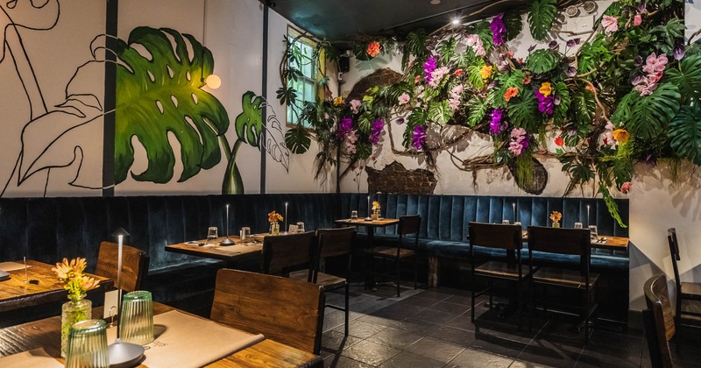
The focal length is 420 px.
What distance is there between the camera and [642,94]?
12.2ft

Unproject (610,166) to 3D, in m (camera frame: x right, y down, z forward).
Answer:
(2.69, -0.19, 4.30)

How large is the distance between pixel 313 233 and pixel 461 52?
147 inches

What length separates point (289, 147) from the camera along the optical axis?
5.59m

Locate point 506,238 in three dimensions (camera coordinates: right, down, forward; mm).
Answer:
(1256, 442, 3361)

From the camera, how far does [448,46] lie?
538 cm

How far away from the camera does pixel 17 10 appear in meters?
2.96

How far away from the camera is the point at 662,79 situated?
368 cm

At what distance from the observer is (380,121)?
5992 millimetres

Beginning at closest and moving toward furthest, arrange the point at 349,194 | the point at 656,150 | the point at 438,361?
the point at 438,361 < the point at 656,150 < the point at 349,194

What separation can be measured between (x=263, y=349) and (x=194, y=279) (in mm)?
2624

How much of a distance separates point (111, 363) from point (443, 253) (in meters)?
4.25

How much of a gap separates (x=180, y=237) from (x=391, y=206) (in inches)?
112

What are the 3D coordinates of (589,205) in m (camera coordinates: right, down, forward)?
(2.55, 0.23, 4.45)

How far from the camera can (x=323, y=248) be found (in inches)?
114

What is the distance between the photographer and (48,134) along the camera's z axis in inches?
124

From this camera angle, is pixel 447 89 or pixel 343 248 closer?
pixel 343 248

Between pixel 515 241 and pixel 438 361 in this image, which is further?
pixel 515 241

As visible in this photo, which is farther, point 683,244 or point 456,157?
point 456,157

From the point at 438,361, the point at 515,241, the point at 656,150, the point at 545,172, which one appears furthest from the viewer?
the point at 545,172

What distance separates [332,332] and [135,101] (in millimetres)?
2635

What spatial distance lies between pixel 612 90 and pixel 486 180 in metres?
1.66

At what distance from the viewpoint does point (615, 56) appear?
4141 mm
